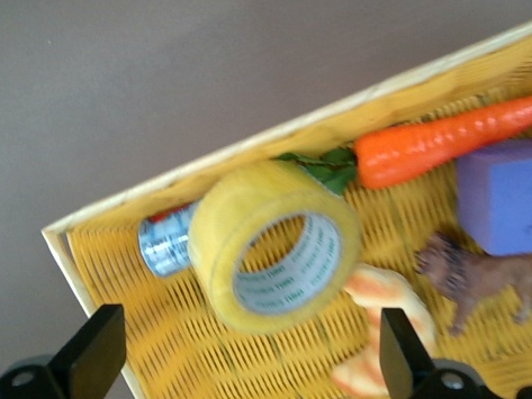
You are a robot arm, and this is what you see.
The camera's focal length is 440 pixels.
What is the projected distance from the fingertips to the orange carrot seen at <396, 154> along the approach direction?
5.5 in.
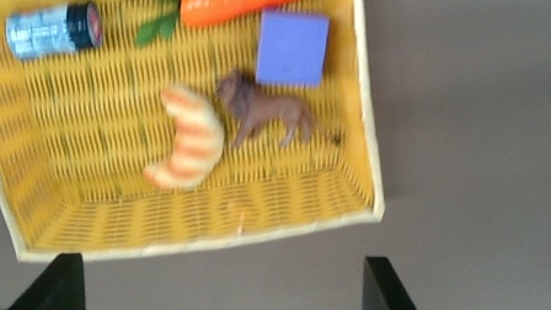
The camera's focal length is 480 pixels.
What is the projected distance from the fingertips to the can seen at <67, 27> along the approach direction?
11.4 in.
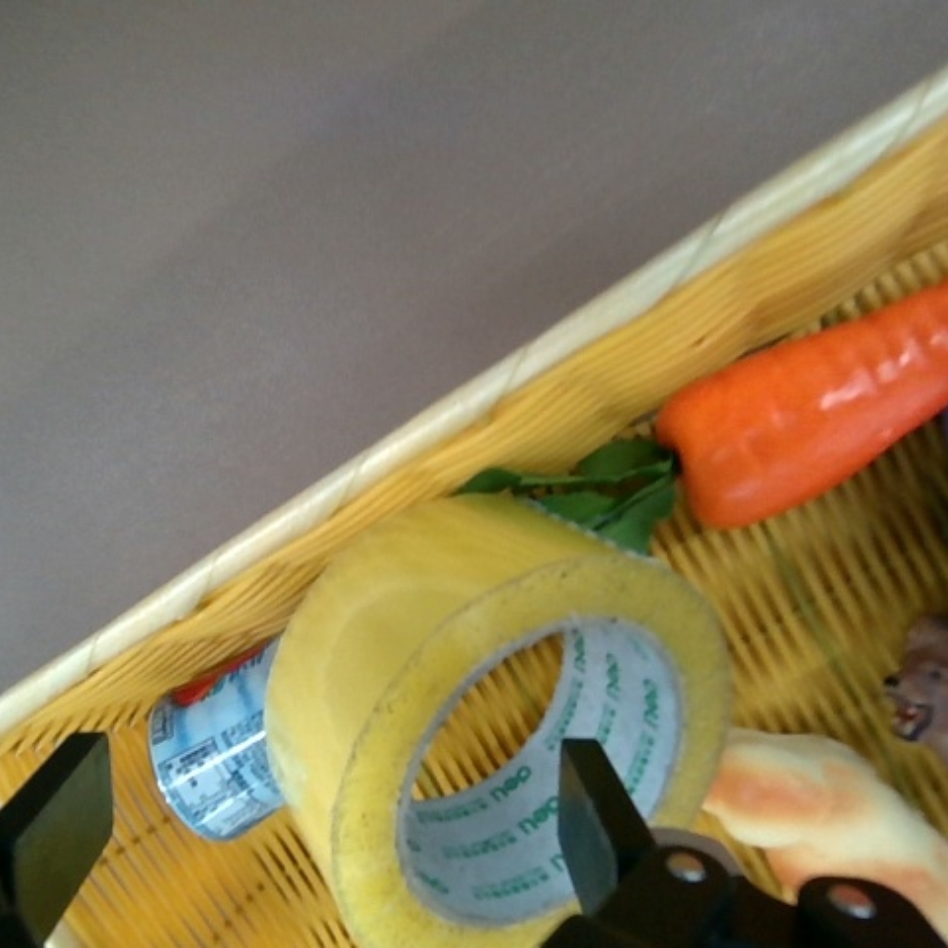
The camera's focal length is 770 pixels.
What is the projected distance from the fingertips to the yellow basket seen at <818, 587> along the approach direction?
2.6 in.
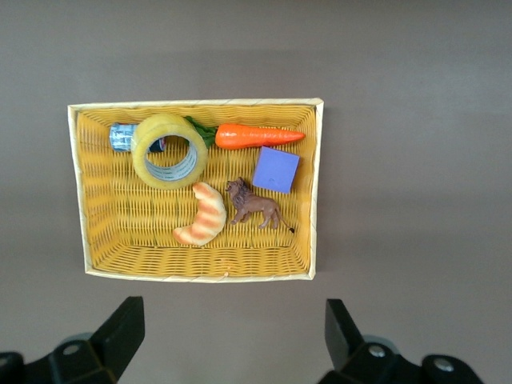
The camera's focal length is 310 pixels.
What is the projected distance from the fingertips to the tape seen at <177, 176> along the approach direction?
13.7 in.
